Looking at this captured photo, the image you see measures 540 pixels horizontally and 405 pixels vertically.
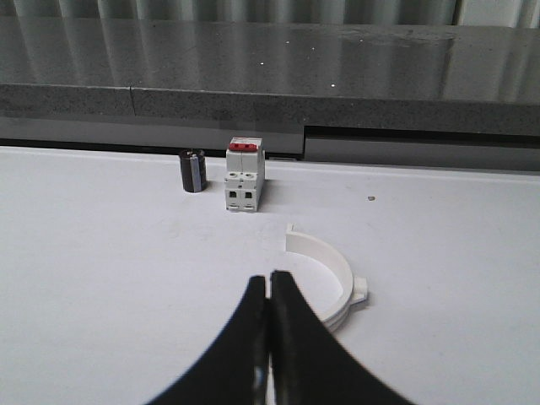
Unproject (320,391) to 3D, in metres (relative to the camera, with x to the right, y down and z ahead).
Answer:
(0.008, 0.030, 0.063)

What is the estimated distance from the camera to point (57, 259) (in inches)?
15.62

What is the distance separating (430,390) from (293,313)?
0.236 metres

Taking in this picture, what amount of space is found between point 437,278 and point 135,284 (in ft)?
0.872

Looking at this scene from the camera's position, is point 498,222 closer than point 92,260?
No

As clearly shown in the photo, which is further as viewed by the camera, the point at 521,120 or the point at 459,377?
the point at 521,120

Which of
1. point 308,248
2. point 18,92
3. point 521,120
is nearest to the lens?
point 308,248

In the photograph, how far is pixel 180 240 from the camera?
1.381ft

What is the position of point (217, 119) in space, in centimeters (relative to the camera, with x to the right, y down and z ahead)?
(-6.6, -9.7, 55.0)

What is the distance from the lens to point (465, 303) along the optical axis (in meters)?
0.344

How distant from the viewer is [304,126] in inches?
21.78

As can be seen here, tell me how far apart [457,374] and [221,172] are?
1.167 feet

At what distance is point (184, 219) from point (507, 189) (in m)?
0.384

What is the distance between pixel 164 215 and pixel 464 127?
0.370m

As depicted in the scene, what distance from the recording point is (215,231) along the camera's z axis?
43.4cm

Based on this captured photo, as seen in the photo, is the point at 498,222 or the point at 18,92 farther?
the point at 18,92

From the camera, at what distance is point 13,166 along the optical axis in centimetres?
56.6

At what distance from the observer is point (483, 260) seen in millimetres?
391

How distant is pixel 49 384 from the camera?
282mm

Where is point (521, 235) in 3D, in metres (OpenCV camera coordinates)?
(0.257, 0.044, 0.423)

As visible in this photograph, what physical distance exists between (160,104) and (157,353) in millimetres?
343

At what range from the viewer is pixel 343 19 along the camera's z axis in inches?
42.39

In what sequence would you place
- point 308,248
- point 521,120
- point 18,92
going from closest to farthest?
point 308,248, point 521,120, point 18,92
